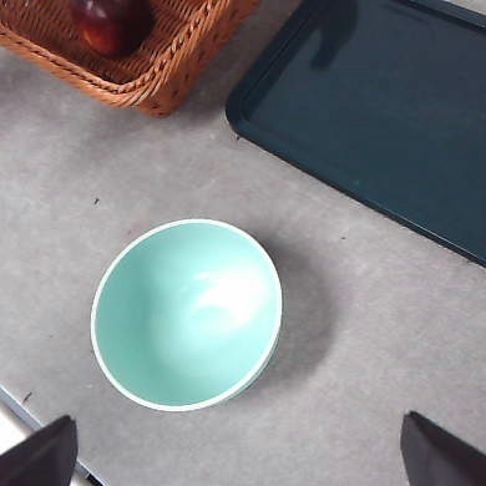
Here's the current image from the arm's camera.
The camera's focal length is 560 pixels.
is the bowl at x=186, y=314 left or right of the dark teal rectangular plastic tray at x=474, y=127 in this picture?
left
If someone slid the bowl at x=186, y=314 over to the dark teal rectangular plastic tray at x=474, y=127, would it travel up or down in the frame?
up
